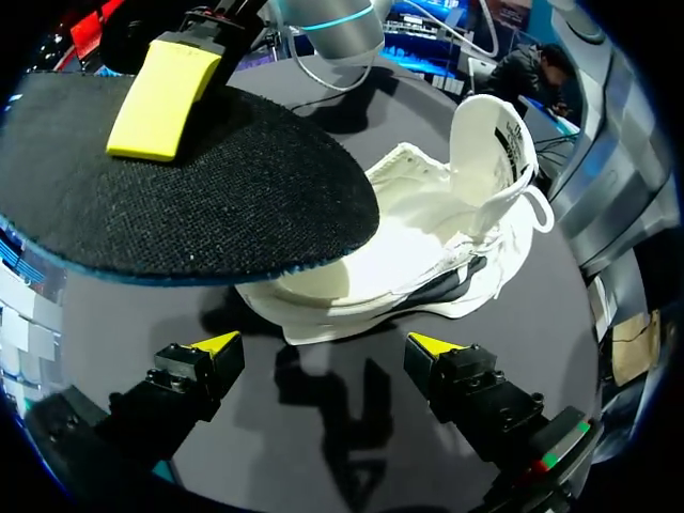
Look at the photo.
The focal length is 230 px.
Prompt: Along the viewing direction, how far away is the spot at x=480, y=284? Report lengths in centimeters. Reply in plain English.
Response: 15.9 centimetres or so.

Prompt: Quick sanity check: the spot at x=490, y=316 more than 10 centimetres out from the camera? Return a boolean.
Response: true

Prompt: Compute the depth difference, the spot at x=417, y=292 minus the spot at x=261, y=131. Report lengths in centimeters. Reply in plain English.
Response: Around 5.0 centimetres, I think.

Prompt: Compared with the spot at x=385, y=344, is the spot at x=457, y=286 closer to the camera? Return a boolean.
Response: true

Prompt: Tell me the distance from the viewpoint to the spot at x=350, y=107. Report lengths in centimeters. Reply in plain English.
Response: About 36.3 centimetres from the camera.

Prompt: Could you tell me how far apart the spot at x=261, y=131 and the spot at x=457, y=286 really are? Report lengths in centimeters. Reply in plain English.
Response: I'd say 16.6 centimetres.

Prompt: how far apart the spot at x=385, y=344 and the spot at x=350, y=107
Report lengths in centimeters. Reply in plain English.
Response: Close to 40.2 centimetres.

